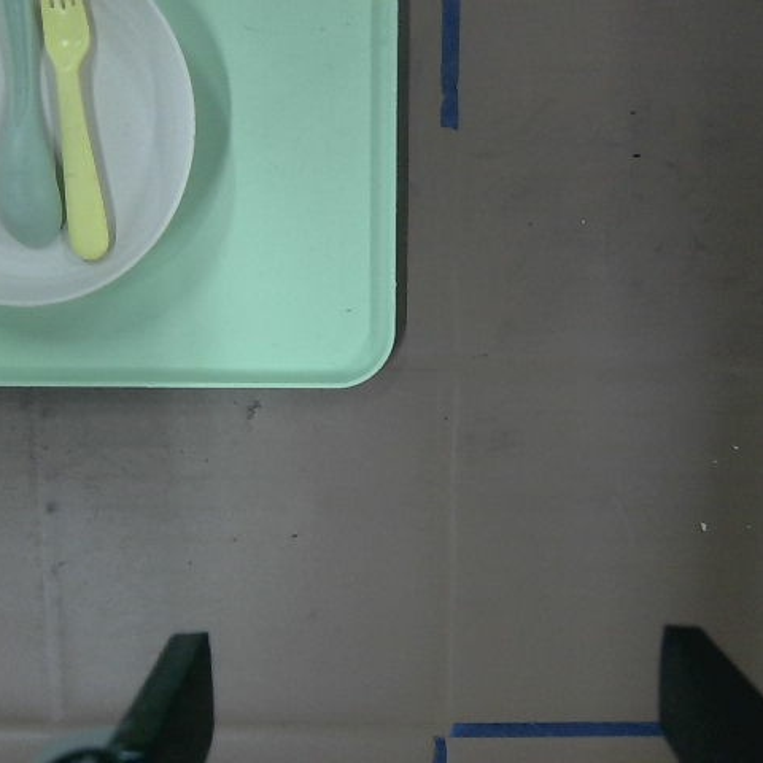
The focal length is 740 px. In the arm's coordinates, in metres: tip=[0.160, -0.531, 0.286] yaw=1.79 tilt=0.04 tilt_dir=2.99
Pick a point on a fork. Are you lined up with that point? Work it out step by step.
Fork: at (67, 32)
Where the gripper would land: (395, 447)
Gap right in the picture ≈ -0.175 m
Gap up in the picture ≈ 0.236 m
Picture right, in the arm's axes = (cos(yaw), sin(yaw)) = (cos(1.79), sin(1.79)) = (-0.217, 0.976)
Picture up, in the arm's axes = (-sin(yaw), cos(yaw)) = (-0.976, -0.217)
Move = gap right · picture right + gap up · picture up = -0.175 · (-0.217, 0.976) + 0.236 · (-0.976, -0.217) = (-0.192, -0.222) m
Target = tip + move = (0.160, -0.531) + (-0.192, -0.222) = (-0.032, -0.753) m
Distance to move = √((-0.192)² + (-0.222)²) = 0.294 m
Lined up (within 0.02 m)? 0.294 ≥ 0.02, so no
